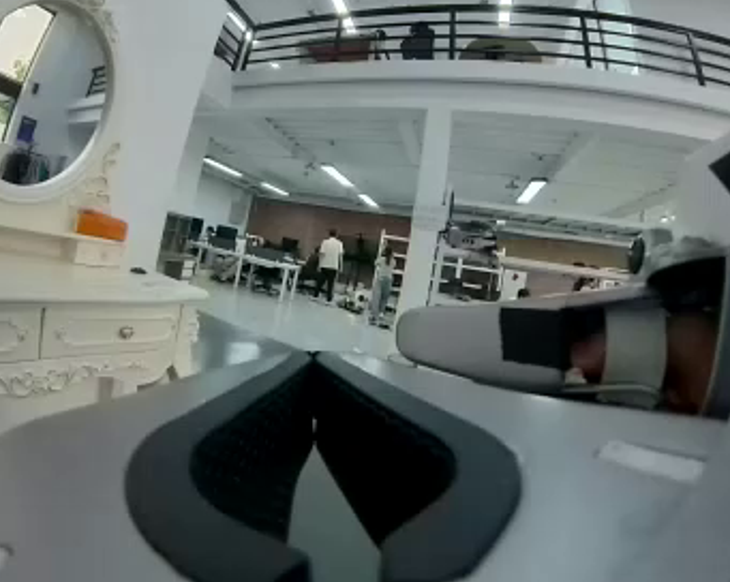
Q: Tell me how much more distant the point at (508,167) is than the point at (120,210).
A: 306 centimeters
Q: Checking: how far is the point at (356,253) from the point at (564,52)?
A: 424 centimeters
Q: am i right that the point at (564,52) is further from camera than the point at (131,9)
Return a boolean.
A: true
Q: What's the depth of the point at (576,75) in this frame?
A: 220 centimeters
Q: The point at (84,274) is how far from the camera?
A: 68 centimeters
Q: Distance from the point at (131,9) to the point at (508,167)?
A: 438 centimeters
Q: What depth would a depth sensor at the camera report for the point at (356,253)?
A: 567 centimeters
